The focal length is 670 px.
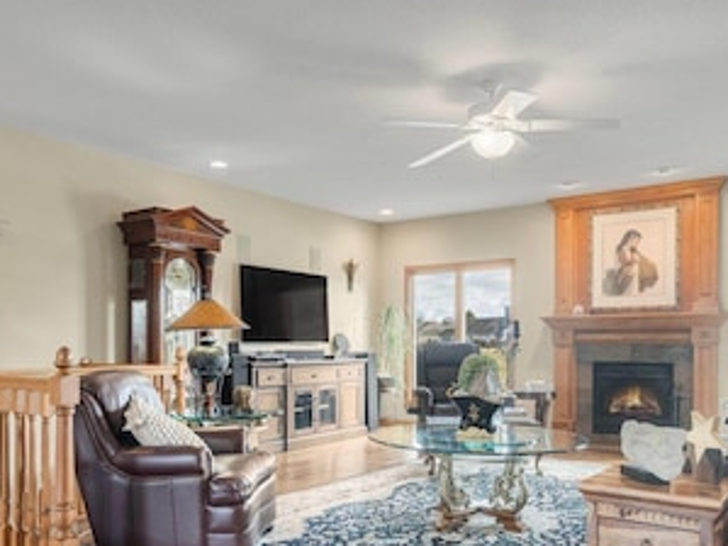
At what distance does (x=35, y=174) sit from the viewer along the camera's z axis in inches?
203

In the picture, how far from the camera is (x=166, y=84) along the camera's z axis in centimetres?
415

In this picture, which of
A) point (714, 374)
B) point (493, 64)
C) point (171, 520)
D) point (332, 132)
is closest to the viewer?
point (171, 520)

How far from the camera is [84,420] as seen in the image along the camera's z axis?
10.5 ft

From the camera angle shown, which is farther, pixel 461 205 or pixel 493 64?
pixel 461 205

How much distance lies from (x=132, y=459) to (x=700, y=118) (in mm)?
4218

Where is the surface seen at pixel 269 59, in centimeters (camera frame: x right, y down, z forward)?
(-51, -113, 380)

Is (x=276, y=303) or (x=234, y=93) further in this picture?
(x=276, y=303)

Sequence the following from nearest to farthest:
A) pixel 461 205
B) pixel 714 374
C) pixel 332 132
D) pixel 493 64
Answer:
pixel 493 64 < pixel 332 132 < pixel 714 374 < pixel 461 205

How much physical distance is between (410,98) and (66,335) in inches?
125

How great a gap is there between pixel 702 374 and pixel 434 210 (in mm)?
3439

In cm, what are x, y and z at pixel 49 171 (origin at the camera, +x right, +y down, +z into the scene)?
(-240, -74, 526)

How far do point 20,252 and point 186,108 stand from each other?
170cm

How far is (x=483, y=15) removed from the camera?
10.7 feet

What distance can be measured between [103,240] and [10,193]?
0.79m

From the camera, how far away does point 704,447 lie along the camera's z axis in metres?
2.58

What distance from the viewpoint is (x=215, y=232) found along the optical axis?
19.6ft

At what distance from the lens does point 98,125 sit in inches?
195

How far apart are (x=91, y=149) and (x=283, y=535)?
355 cm

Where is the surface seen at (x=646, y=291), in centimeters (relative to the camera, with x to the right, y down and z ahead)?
(287, 22, 682)

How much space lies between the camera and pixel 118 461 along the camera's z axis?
10.3ft

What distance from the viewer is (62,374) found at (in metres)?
2.86

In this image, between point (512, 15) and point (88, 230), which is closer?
point (512, 15)
